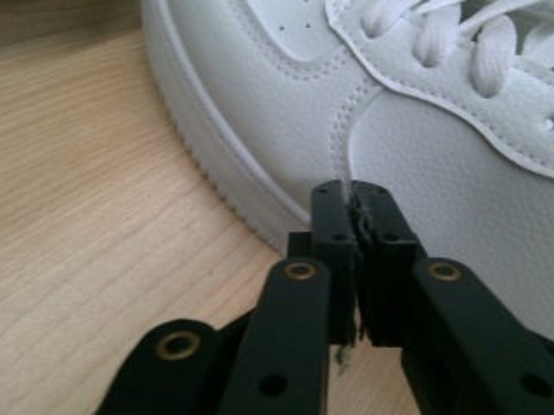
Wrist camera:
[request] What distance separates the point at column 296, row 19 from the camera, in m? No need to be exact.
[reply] 0.11 metres
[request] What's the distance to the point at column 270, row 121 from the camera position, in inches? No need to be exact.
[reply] 4 inches
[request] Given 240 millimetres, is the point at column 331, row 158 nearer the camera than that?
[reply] yes
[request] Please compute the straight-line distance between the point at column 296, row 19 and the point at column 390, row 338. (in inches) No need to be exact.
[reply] 3 inches
